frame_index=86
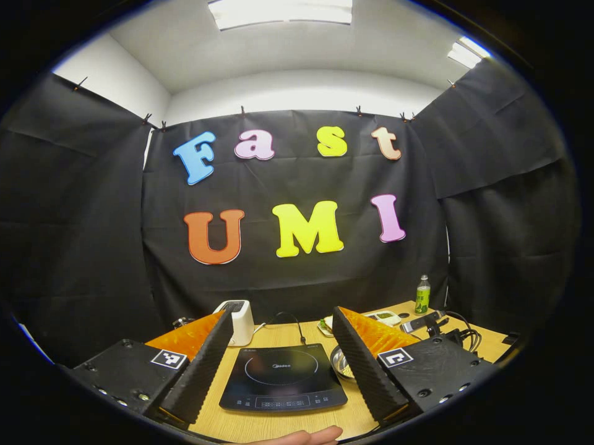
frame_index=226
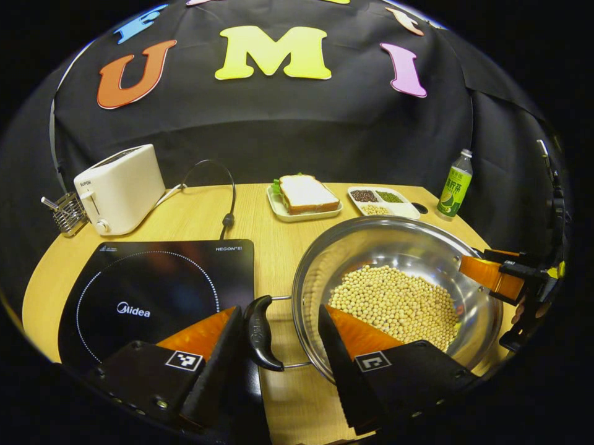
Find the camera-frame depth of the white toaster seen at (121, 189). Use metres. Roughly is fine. 0.25 m
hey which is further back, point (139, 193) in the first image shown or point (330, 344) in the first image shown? point (139, 193) in the first image shown
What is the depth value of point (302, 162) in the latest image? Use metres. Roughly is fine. 0.57 m
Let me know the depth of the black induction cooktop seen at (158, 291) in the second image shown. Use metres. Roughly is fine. 0.16 m
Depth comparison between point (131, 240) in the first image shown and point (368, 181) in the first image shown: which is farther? point (368, 181) in the first image shown
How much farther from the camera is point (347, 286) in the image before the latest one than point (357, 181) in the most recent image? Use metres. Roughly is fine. 0.30 m
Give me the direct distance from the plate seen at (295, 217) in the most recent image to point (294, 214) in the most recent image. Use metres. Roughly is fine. 0.01 m
